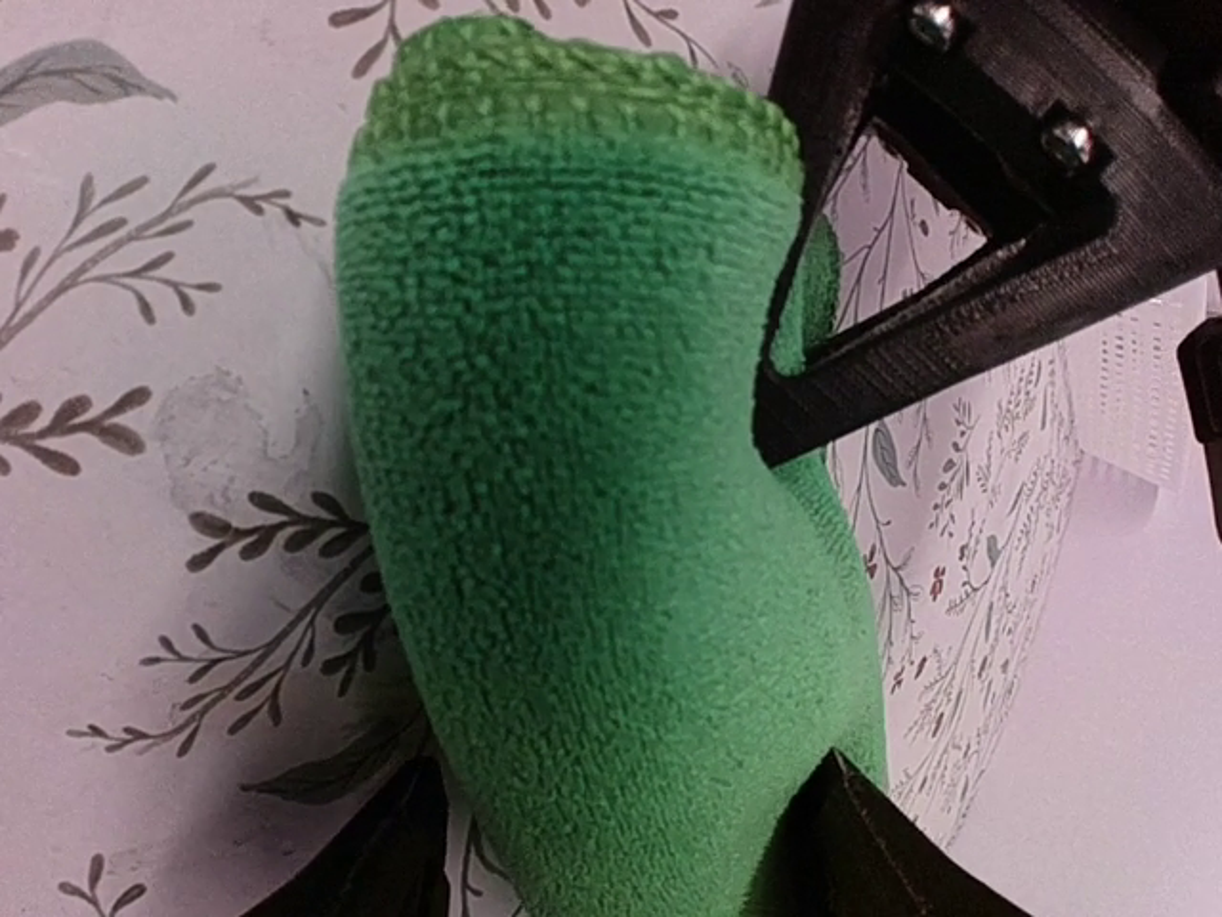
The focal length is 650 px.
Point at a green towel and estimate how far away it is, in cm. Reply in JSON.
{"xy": [634, 616], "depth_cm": 6.2}
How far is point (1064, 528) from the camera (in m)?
0.50
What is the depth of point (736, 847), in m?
0.07
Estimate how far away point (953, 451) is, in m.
0.24
